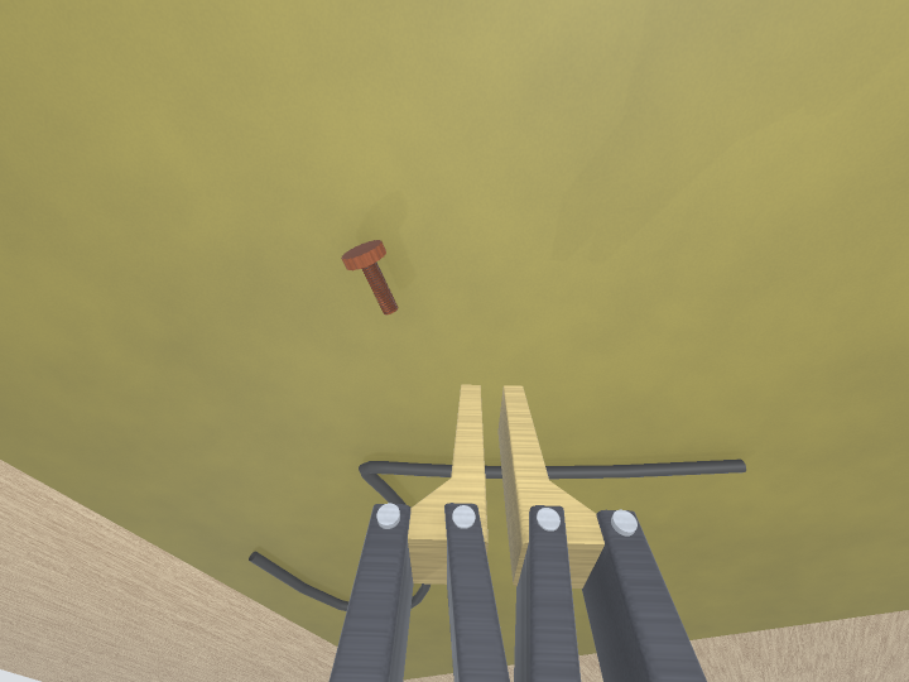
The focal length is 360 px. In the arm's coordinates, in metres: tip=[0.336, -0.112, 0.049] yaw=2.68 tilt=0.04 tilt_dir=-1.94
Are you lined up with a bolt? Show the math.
Bolt: pixel (371, 270)
Going straight down, the gripper lands at: (484, 340)
Offset right in the picture: about -0.040 m
Offset up in the picture: about 0.033 m
Picture right, in the arm's axes = (cos(yaw), sin(yaw)) = (cos(2.68), sin(2.68)) = (-0.895, 0.445)
Picture up, in the arm's axes = (-sin(yaw), cos(yaw)) = (-0.445, -0.895)
Move = offset right * picture right + offset up * picture up = -0.040 * (-0.895, 0.445) + 0.033 * (-0.445, -0.895) = (0.021, -0.047) m
Target = tip + move = (0.336, -0.112) + (0.021, -0.047) = (0.357, -0.159) m
Length of the move = sqrt(0.021^2 + (-0.047)^2) = 0.051 m
Lined up (within 0.02 m)? 0.051 >= 0.02, so no
